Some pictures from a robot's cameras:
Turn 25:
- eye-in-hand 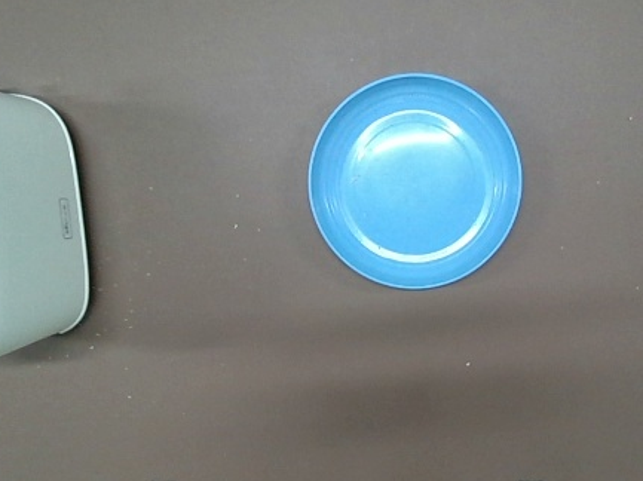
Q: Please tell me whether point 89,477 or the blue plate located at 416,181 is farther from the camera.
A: point 89,477
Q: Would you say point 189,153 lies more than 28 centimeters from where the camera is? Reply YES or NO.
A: YES
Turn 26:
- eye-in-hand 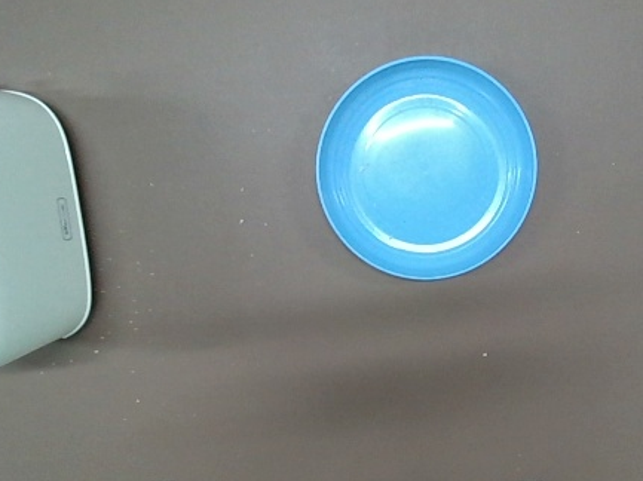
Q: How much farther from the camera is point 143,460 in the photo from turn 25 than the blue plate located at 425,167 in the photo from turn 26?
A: 9.3 centimeters
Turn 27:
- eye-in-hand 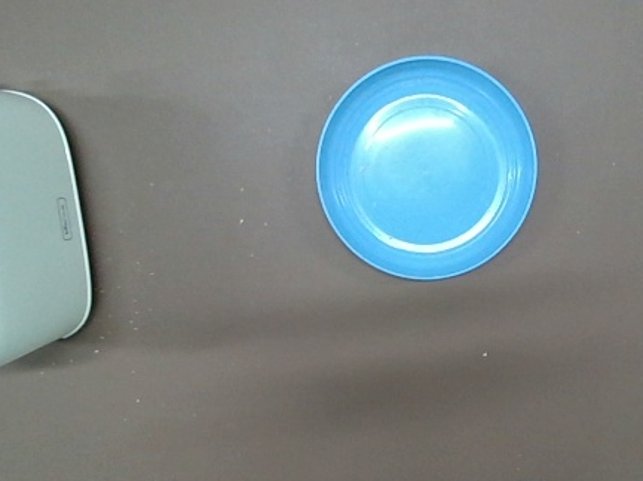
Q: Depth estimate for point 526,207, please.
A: approximately 50.9 centimeters
